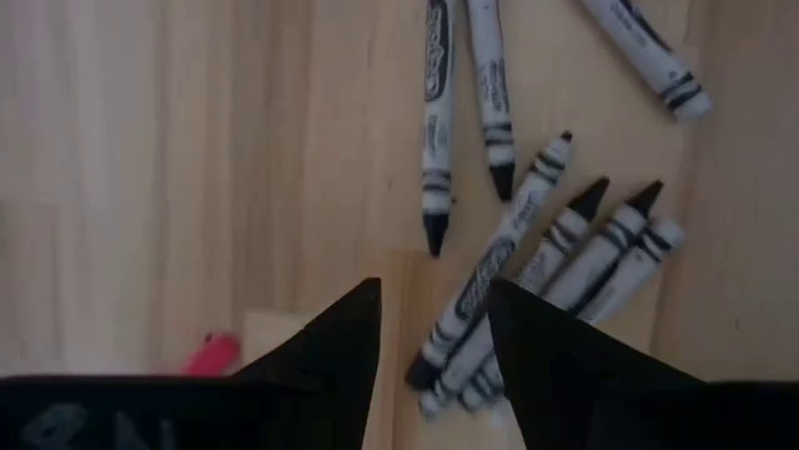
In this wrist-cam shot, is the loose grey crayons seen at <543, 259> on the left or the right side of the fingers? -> Right.
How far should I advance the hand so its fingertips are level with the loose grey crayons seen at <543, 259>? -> Around 1.2 centimetres.
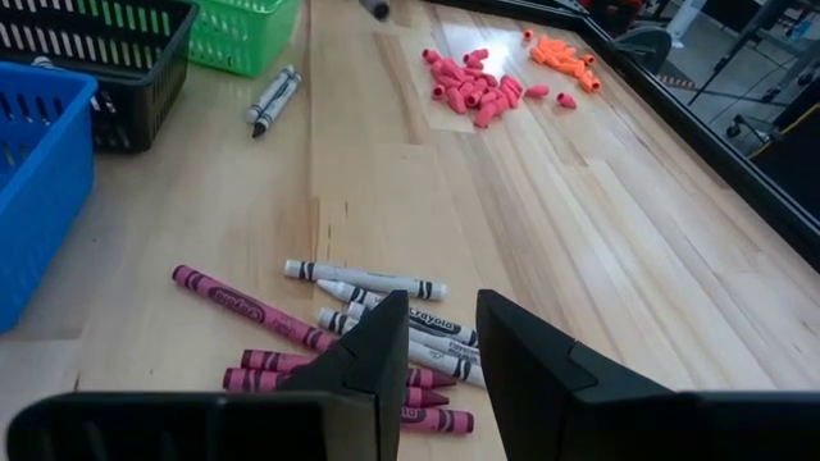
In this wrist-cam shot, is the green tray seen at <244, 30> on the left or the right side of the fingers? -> Left.
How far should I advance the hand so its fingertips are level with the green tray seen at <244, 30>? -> Around 22.6 centimetres.
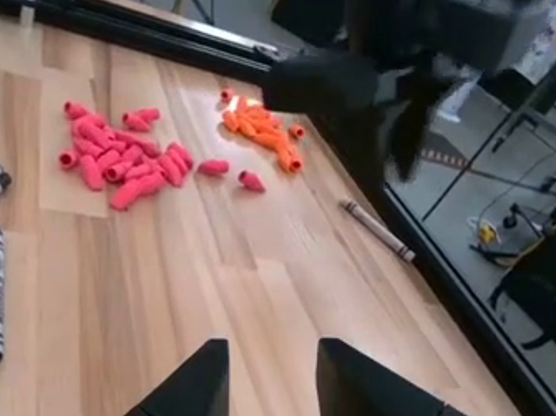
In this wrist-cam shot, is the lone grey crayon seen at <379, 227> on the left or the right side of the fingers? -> Right.
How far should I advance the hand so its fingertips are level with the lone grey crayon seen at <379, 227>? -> Around 33.7 centimetres.
